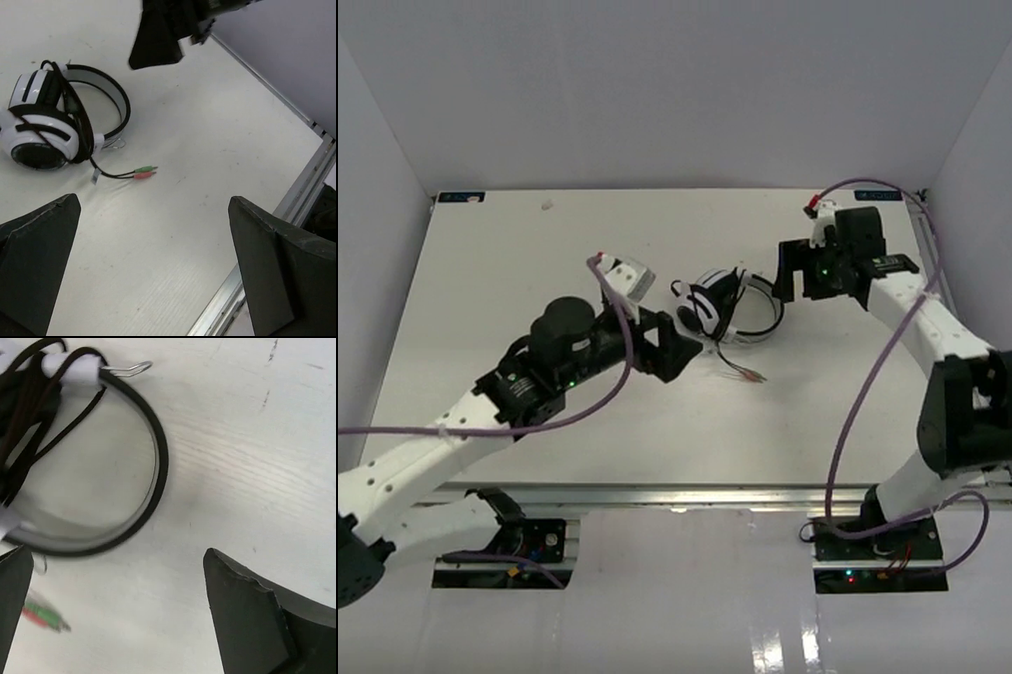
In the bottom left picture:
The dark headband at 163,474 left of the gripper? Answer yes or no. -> no
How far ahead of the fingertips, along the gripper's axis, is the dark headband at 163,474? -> 105 millimeters
